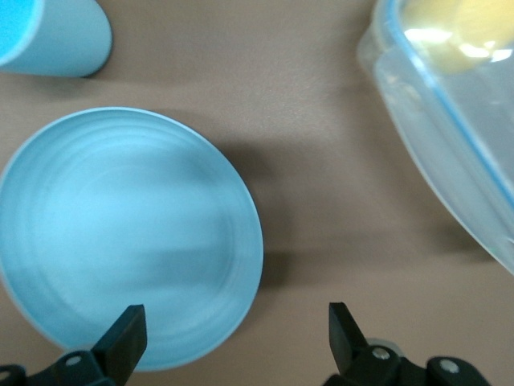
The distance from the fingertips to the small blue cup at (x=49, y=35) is 6.8 in.
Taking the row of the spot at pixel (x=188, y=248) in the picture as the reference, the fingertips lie below it.
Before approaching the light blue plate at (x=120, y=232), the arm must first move 3.9 in left and 0.7 in up.
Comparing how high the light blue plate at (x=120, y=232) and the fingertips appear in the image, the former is higher.
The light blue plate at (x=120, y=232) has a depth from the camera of 9.8 in.
